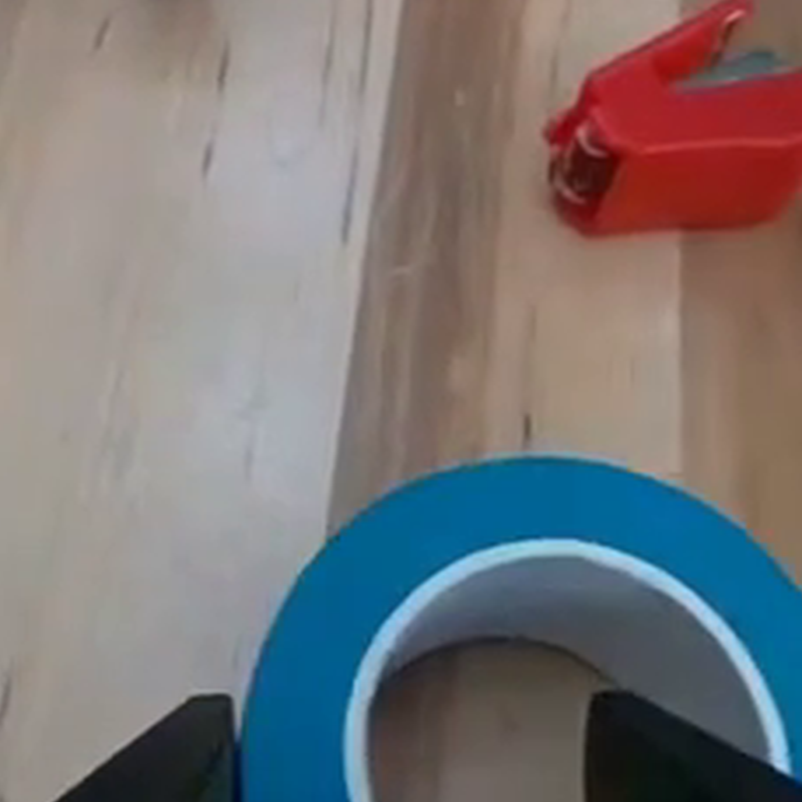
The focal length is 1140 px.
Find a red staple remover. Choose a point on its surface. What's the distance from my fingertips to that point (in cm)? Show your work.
Where the fingertips would meet: at (432, 736), depth ≈ 10.9 cm
Red staple remover: at (695, 127), depth ≈ 13.7 cm
Forward = object depth − fingertip depth = 13.7 − 10.9 = 2.8 cm
Right of the fingertips ≈ 3.5 cm
Down from the fingertips ≈ -6.9 cm
Straight-line distance = √(forward² + right² + down²) = √(2.8² + 3.5² + (-6.9)²) = 8.2 cm
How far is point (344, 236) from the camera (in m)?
0.14
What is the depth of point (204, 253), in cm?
13.8
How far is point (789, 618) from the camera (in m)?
0.11
